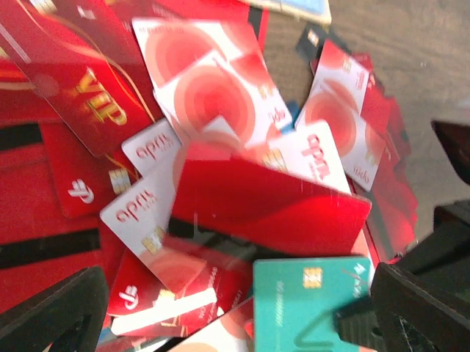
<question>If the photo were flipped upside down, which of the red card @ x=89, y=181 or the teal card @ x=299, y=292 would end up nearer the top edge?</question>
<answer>the teal card</answer>
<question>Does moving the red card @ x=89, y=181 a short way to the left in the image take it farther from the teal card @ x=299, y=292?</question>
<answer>yes</answer>
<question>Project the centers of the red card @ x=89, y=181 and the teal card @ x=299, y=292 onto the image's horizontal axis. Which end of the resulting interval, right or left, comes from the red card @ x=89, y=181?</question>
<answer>left</answer>
